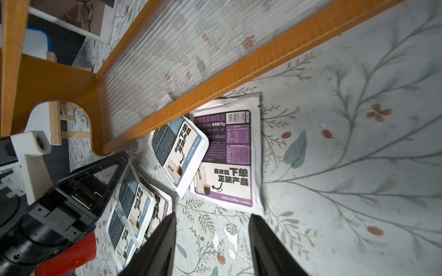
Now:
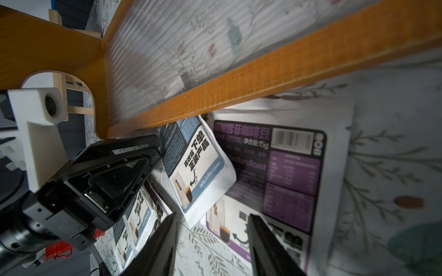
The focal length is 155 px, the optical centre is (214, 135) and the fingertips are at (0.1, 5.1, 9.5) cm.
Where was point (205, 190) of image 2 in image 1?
[191, 163]
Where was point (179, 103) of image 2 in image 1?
[169, 109]
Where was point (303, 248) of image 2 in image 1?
[248, 175]
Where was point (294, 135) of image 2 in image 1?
[236, 114]
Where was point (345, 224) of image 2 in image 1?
[267, 156]
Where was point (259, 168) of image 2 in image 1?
[221, 138]
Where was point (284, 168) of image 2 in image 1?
[234, 133]
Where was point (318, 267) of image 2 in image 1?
[256, 183]
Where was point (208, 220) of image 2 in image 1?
[196, 186]
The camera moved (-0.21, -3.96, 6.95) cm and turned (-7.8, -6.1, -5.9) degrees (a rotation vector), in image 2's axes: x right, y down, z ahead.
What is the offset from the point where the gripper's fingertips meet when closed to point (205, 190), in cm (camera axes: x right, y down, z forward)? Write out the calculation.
Same point in image 1: (191, 163)
Lens distortion: small
With the camera's turn undone = (191, 163) rotated by (7.8, 6.1, 5.9) degrees = (206, 140)
Disparity in y = 140 − 190 = -50 px
Pixels from centre = 140 − 135 = 5 px
Depth = (focal length × move down − pixels from centre × move ahead) ÷ disparity = (155 × (-3.96) − 5 × 6.95) ÷ (-50) = (-613.8 − 34.75) ÷ (-50) = -648.55 ÷ (-50) = 13.0 cm
Right of the camera ≈ -0.8 cm
Down from the camera ≈ 4.3 cm
From the fingertips = (right, down, depth) − fingertips = (-0.8, 4.3, 13.0) − (0.1, 5.1, 9.5) = (-0.9, -0.8, 3.5) cm
Is that point where the fingertips would close? no
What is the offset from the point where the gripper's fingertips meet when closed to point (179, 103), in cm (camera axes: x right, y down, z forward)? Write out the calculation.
Same point in image 1: (169, 109)
Lens distortion: small
With the camera's turn undone = (169, 109) rotated by (7.8, 6.1, 5.9) degrees = (189, 84)
Disparity in y = 84 − 103 = -19 px
Pixels from centre = 84 − 135 = -51 px
Depth = (focal length × move down − pixels from centre × move ahead) ÷ disparity = (155 × (-3.96) − (-51) × 6.95) ÷ (-19) = (-613.8 − (-354.45)) ÷ (-19) = -259.35 ÷ (-19) = 13.7 cm
Right of the camera = (x − centre x) × depth ÷ focal length = (179 − 214) × 13.7 ÷ 155 = -3.1 cm
Down from the camera = (y − centre y) × depth ÷ focal length = (103 − 135) × 13.7 ÷ 155 = -2.8 cm
From the fingertips = (right, down, depth) − fingertips = (-3.1, -2.8, 13.7) − (0.1, 5.1, 9.5) = (-3.2, -7.9, 4.2) cm
Is that point where the fingertips would close? no
